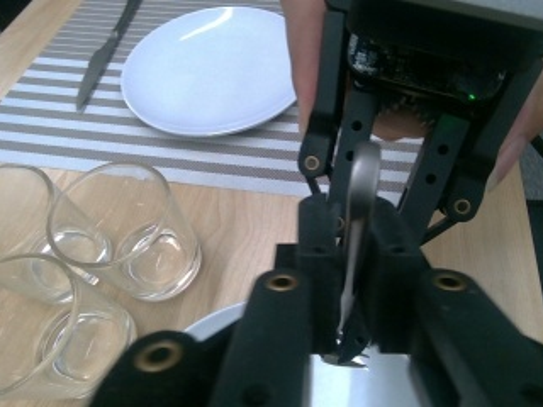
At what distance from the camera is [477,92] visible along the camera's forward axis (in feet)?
0.37

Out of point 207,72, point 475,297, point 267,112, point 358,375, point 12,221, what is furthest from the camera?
point 207,72

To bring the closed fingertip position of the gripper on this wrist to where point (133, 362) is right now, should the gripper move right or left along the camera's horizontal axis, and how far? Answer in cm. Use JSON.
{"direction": "left", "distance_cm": 4.1}

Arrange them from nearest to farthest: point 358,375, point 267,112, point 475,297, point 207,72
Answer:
1. point 475,297
2. point 358,375
3. point 267,112
4. point 207,72

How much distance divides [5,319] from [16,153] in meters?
0.17

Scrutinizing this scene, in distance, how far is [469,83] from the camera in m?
0.11

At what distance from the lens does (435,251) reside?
275 mm

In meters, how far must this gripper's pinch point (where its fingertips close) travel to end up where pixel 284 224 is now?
0.19

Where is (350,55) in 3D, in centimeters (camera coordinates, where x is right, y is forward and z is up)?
(2.7, 12.2, 5.0)

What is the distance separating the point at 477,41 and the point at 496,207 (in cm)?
22.8

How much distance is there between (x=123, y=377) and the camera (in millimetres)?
55

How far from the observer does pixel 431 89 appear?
11.6 cm

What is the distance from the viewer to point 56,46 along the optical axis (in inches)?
18.31

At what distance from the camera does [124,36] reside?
462 millimetres

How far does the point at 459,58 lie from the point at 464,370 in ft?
0.31

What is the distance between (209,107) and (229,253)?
16.0cm

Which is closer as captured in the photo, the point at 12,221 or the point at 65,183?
the point at 12,221

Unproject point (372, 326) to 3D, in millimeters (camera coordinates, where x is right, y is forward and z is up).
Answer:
(23, 80, -27)

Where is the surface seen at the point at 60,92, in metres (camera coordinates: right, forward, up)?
(-0.228, 0.420, 0.121)

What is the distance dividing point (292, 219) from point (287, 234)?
0.01 m

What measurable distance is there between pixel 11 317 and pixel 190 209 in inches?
5.92

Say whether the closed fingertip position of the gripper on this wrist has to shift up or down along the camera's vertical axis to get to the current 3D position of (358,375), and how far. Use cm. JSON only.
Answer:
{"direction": "down", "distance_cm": 10.3}

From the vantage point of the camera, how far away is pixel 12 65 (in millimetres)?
454

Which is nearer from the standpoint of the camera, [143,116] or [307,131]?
[307,131]

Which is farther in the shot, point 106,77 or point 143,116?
point 106,77

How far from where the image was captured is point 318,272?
0.08m

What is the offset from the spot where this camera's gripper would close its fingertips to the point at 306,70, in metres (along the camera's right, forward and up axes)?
(-0.007, 0.019, 0.055)
